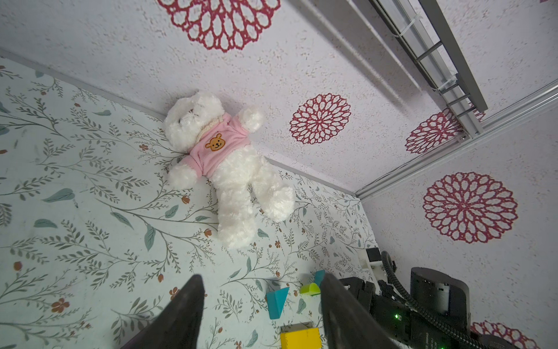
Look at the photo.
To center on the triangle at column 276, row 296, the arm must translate right.
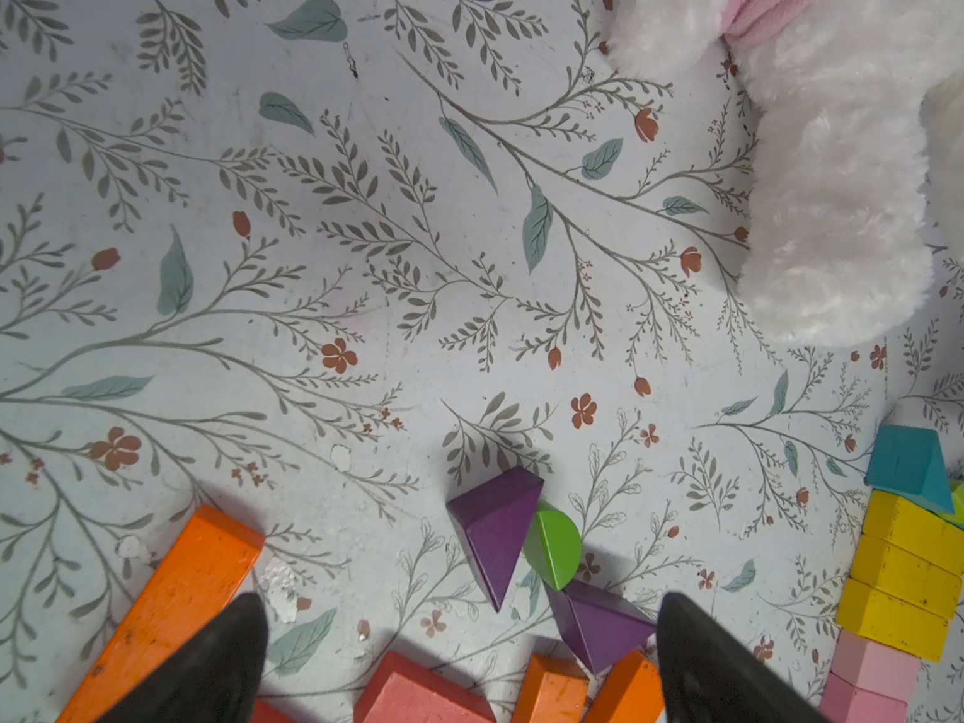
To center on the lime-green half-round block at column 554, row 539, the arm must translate right.
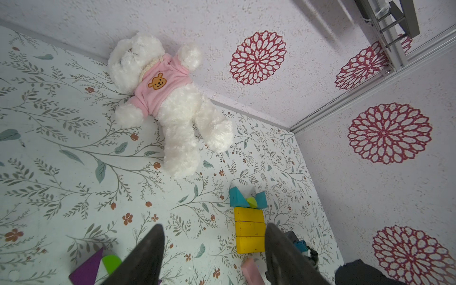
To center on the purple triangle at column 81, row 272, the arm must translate left.
